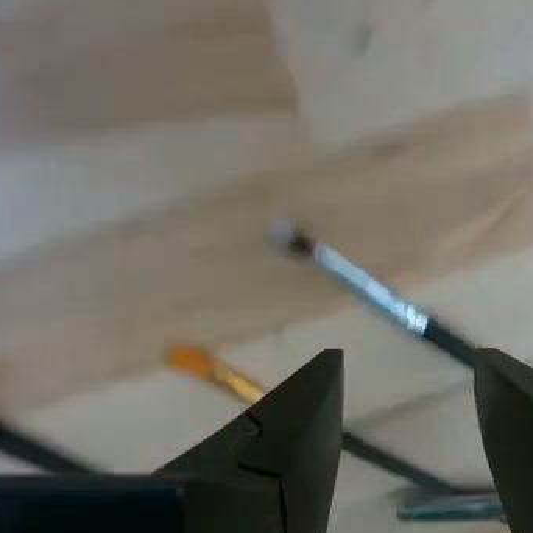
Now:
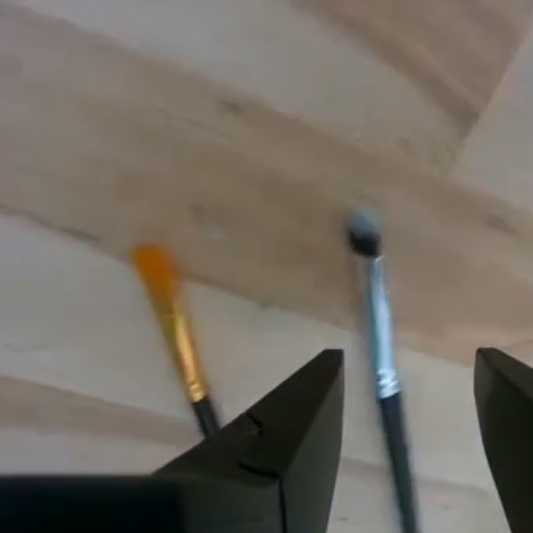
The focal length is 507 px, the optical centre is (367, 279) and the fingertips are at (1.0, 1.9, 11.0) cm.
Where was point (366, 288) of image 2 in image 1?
[332, 274]
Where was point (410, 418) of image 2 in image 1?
[461, 332]
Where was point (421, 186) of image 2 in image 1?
[303, 172]
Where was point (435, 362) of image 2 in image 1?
[441, 281]
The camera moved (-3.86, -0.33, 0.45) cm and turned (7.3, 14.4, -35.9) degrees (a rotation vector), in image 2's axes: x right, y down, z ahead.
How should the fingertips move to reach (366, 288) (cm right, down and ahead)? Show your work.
Match in image 1: (332, 274)
Lens distortion: small
Corrected for the turn = (332, 274) rotated by (-7.3, -14.4, 35.9) degrees = (197, 275)
Shift in x = 197 - 366 = -169 px
Pixels from centre = 197 - 367 = -170 px
Depth = (focal length * move right - pixels from centre * move ahead) / shift = (507 * (-3.86) - (-170) * 0.45) / (-169) = (-1957.02 - (-76.5)) / (-169) = -1880.52 / (-169) = 11.1 cm
Right of the camera = (x - centre x) * depth / focal length = (366 - 367) * 11.1 / 507 = 0.0 cm
Down from the camera = (y - centre y) * depth / focal length = (288 - 279) * 11.1 / 507 = 0.2 cm
Offset = (right, down, depth) - fingertips = (0.0, 0.2, 11.1) - (1.0, 1.9, 11.0) = (-1.0, -1.7, 0.1) cm
Would the fingertips close on that exact spot? maybe
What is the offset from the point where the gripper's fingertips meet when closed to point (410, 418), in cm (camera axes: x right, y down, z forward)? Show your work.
Match in image 1: (461, 332)
Lens distortion: small
Corrected for the turn = (461, 332) rotated by (-7.3, -14.4, 35.9) degrees = (271, 401)
Shift in x = 271 - 410 = -139 px
Pixels from centre = 271 - 367 = -96 px
Depth = (focal length * move right - pixels from centre * move ahead) / shift = (507 * (-3.86) - (-96) * 0.45) / (-139) = (-1957.02 - (-43.2)) / (-139) = -1913.82 / (-139) = 13.8 cm
Right of the camera = (x - centre x) * depth / focal length = (410 - 367) * 13.8 / 507 = 1.2 cm
Down from the camera = (y - centre y) * depth / focal length = (418 - 279) * 13.8 / 507 = 3.8 cm
Offset = (right, down, depth) - fingertips = (1.2, 3.8, 13.8) - (1.0, 1.9, 11.0) = (0.2, 1.9, 2.8) cm
Would the fingertips close on that exact spot? no
